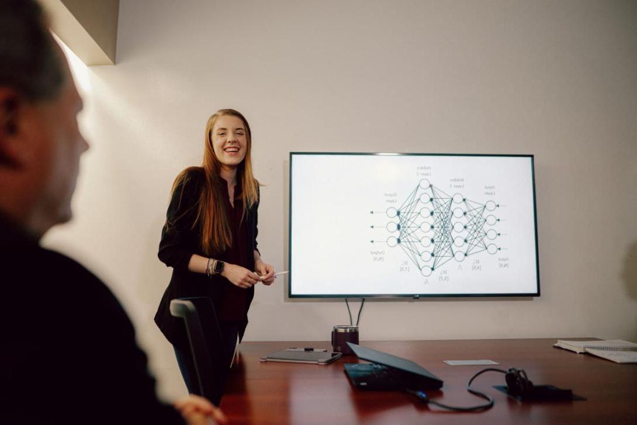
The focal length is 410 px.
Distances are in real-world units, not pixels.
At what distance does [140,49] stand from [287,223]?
4.16ft

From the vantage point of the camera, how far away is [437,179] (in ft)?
7.36

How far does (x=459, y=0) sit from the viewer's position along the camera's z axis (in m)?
2.43

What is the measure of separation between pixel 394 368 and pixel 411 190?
131cm

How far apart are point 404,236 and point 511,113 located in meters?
0.99

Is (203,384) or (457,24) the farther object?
(457,24)

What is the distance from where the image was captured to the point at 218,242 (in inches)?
66.6

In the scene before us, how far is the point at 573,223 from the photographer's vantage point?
2.36 meters

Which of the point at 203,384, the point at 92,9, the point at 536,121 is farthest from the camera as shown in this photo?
the point at 536,121

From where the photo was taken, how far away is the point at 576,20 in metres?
2.48

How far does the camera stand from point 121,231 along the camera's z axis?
219cm

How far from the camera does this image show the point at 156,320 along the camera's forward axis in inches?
65.1

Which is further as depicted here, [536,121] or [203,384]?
[536,121]

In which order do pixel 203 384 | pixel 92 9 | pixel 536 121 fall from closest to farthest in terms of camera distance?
pixel 203 384 < pixel 92 9 < pixel 536 121

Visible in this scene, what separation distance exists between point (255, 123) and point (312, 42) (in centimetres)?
57

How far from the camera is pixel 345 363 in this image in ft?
4.73

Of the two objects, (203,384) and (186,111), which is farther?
(186,111)

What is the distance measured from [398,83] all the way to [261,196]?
1.02m

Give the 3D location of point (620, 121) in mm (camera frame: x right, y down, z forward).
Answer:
(1803, -540, 2455)

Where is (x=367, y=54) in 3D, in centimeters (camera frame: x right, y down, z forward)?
(28, -91, 237)

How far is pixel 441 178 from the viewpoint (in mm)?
2244

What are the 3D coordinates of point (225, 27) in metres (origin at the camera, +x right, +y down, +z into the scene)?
(-0.52, -1.04, 2.33)

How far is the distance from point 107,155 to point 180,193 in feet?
2.75
